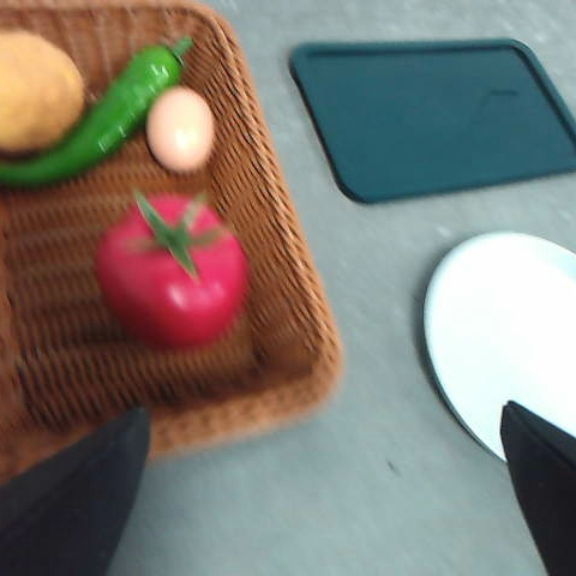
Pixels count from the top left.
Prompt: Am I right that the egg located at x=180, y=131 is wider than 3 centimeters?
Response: Yep

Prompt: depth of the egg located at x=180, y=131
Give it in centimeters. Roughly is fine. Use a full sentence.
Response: From the viewpoint of this photo, the egg located at x=180, y=131 is 35 centimeters away.

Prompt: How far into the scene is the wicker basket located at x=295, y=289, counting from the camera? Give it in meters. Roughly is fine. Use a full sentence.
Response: The camera is separated from the wicker basket located at x=295, y=289 by 0.32 meters.

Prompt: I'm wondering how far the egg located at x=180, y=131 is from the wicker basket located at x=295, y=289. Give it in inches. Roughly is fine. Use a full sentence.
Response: The distance from the wicker basket located at x=295, y=289 to the egg located at x=180, y=131 is 5 inches.

